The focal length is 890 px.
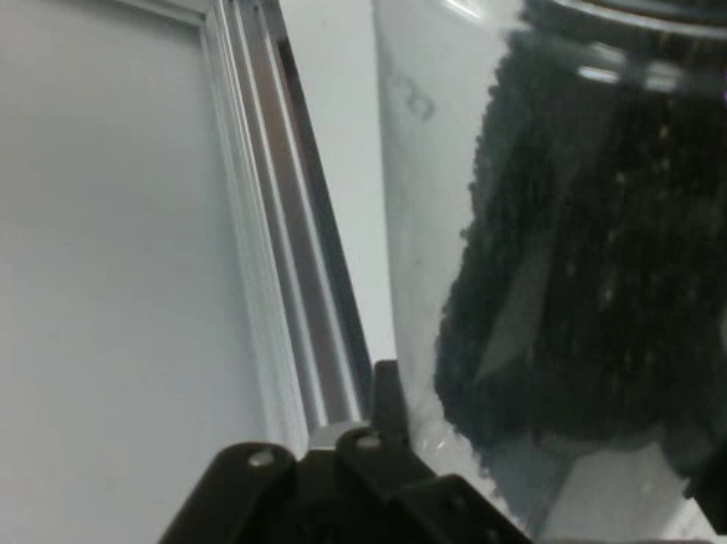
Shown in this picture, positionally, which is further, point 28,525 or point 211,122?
point 211,122

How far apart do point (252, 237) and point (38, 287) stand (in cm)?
18.7

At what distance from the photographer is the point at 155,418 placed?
2.184 feet

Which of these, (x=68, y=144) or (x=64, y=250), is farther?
(x=68, y=144)

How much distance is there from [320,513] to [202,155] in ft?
2.524

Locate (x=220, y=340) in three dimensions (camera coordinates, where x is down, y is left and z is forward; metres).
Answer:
(0.056, 0.118, 0.742)

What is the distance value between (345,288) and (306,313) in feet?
0.185

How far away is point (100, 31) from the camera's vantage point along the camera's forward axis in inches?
35.71

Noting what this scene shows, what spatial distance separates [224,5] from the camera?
0.960m

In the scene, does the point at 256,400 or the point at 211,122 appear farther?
the point at 211,122

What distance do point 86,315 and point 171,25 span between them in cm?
42.3

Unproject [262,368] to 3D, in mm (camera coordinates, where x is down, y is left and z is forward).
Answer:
(77, 80, 717)

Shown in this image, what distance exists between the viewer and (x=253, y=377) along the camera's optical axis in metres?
0.729

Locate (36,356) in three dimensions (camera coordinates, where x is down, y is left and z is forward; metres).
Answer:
(0.060, 0.231, 0.643)

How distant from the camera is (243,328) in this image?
75.8 centimetres

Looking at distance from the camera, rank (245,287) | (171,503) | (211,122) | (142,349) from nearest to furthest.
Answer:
(171,503) < (142,349) < (245,287) < (211,122)

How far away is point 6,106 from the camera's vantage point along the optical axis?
0.776 metres

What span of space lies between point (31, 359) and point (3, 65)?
0.310 metres

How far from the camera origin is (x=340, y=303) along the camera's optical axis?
2.479ft

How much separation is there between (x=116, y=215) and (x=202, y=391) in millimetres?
177

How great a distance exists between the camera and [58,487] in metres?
0.595

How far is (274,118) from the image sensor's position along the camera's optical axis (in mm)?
884

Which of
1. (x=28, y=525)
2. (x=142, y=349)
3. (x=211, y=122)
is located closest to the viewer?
(x=28, y=525)
